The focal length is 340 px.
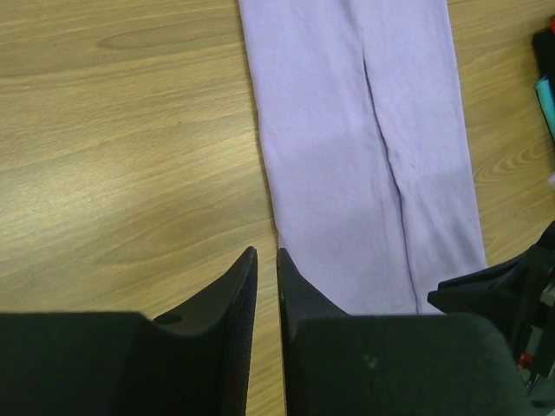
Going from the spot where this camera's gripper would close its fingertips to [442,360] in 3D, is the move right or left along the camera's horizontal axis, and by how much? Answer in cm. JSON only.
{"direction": "right", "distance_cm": 2.1}

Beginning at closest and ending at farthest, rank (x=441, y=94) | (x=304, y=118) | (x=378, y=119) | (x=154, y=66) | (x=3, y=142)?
1. (x=3, y=142)
2. (x=154, y=66)
3. (x=304, y=118)
4. (x=378, y=119)
5. (x=441, y=94)

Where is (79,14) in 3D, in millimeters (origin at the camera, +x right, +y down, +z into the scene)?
(-142, -140, 238)

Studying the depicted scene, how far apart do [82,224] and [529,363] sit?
1.066ft

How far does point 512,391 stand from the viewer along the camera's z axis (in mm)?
29

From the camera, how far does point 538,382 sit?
0.742 feet

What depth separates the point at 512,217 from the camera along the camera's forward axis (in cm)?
41.1

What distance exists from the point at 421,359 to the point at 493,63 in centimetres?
47.4

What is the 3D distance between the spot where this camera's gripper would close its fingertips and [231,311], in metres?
0.07

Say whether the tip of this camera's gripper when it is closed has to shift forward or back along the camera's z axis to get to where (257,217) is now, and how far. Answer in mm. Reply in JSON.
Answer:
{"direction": "forward", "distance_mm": 141}

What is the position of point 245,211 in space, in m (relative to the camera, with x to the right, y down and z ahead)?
(-0.029, 0.000, 0.286)

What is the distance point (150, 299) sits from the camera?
0.26 m

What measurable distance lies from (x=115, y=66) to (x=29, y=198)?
0.11m

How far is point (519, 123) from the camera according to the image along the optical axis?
413 millimetres

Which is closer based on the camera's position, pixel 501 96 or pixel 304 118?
pixel 304 118

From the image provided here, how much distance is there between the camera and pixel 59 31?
23.4 centimetres

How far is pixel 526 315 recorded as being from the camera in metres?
0.22

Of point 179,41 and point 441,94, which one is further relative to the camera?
point 441,94

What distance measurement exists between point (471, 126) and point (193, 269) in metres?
0.34

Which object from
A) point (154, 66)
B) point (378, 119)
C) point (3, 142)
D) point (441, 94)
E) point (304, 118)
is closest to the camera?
point (3, 142)

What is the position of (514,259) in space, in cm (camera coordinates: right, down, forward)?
(18.6, 3.7, 26.5)

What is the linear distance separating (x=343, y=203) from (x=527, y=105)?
297mm

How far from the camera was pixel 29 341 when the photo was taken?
32 millimetres

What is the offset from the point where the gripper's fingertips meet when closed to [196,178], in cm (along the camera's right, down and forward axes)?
(-6.0, -4.6, 12.1)

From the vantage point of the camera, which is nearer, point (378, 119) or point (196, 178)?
point (196, 178)

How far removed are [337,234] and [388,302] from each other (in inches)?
3.60

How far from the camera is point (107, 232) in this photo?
0.25 m
